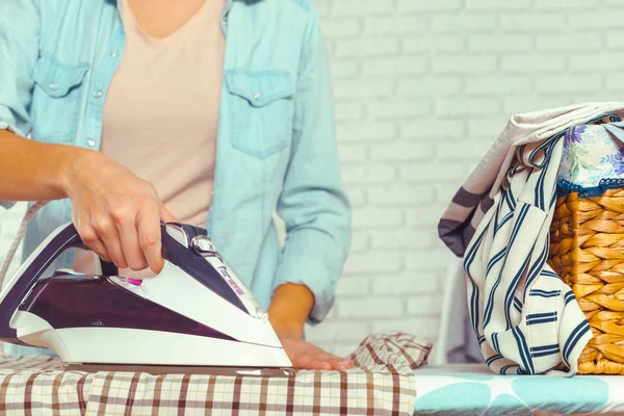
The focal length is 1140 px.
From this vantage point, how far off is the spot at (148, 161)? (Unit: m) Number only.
1.58
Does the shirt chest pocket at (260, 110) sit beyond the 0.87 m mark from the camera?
Yes
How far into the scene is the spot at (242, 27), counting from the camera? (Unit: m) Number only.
1.64
